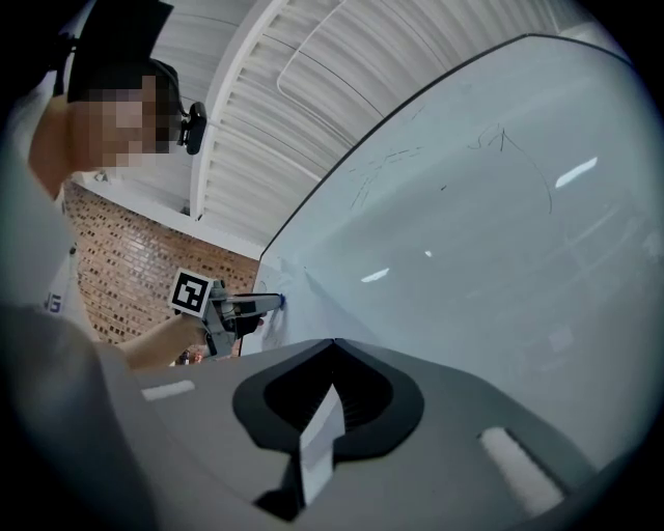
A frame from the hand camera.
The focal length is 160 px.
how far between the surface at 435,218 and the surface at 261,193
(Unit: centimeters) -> Approximately 184 centimeters.
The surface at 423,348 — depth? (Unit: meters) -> Somewhere near 0.09 meters.
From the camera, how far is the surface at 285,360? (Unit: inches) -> Estimated at 3 inches.
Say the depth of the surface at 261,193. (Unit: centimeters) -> Roughly 156 centimeters from the viewpoint.
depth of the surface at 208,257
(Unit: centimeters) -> It's about 164 centimeters away.
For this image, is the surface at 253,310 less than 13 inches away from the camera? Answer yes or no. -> Yes
